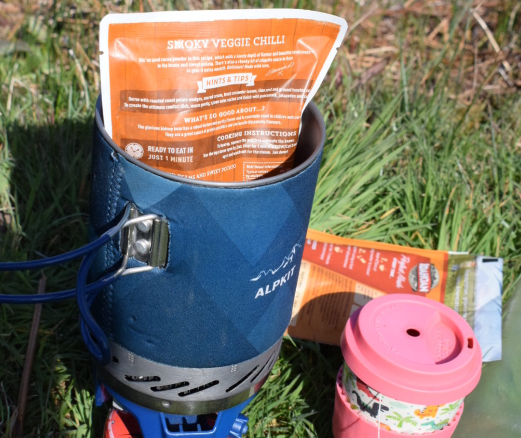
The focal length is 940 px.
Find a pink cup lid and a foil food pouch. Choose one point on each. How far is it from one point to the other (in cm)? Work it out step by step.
Pink cup lid: pixel (412, 350), depth ≈ 56.2 cm
Foil food pouch: pixel (214, 86), depth ≈ 50.6 cm
Gap in the image plane ≈ 19.0 cm
Depth gap = 56.2 − 50.6 = 5.6 cm
Total distance = √(gap in the image plane² + depth gap²) = √(19.0² + 5.6²) = 19.8 cm
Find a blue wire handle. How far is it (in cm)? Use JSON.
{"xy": [87, 318], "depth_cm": 46.8}
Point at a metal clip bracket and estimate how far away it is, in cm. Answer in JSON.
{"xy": [144, 239], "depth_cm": 49.3}
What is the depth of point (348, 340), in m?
0.576
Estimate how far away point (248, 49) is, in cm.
50.5
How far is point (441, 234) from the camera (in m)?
0.749
